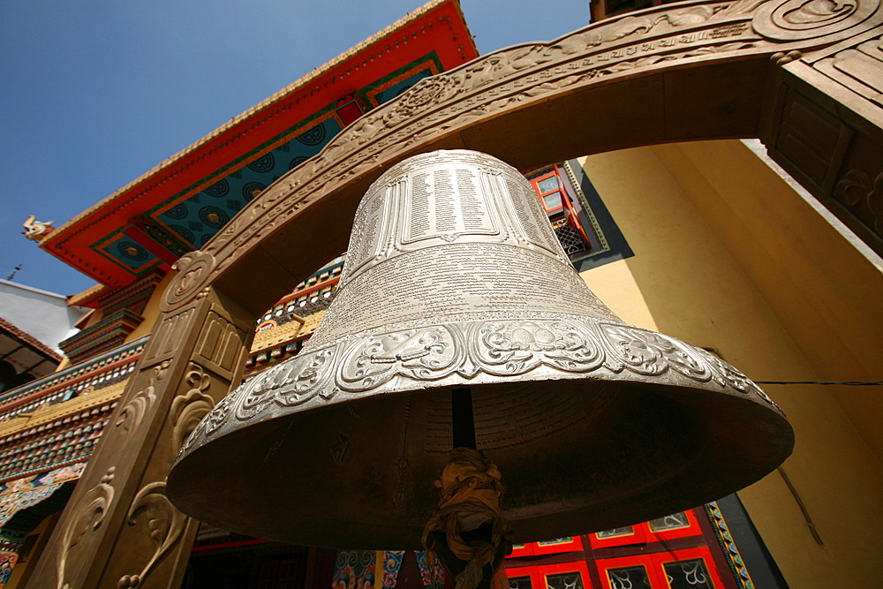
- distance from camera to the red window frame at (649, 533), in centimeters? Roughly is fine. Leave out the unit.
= 232
